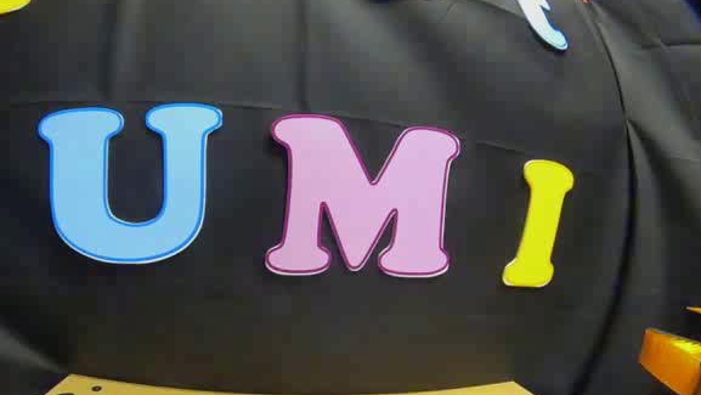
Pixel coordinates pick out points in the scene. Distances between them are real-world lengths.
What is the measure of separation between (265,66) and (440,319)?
588 millimetres

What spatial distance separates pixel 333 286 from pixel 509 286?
1.249ft

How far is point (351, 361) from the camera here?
0.671 meters

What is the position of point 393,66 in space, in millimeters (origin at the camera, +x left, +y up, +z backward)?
(-92, 257, -655)

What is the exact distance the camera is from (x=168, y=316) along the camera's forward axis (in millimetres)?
569

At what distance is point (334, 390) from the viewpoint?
0.672 m

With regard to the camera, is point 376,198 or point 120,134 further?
point 376,198

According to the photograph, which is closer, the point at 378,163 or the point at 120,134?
the point at 120,134

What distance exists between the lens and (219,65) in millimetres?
561

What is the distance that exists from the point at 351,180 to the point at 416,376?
454 millimetres

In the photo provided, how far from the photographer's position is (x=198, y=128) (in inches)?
21.42

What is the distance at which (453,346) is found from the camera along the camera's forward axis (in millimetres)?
728

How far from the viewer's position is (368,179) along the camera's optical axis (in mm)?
633

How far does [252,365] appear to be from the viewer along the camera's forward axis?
24.53 inches

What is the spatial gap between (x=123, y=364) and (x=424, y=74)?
2.738ft

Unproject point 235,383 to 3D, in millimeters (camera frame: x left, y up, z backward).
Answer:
(191, -389, -618)

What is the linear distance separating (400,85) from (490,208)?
0.289 meters

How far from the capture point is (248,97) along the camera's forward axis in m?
0.574

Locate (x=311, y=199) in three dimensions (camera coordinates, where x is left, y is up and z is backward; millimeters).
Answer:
(61, -5, -607)

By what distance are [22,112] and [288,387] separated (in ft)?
2.452
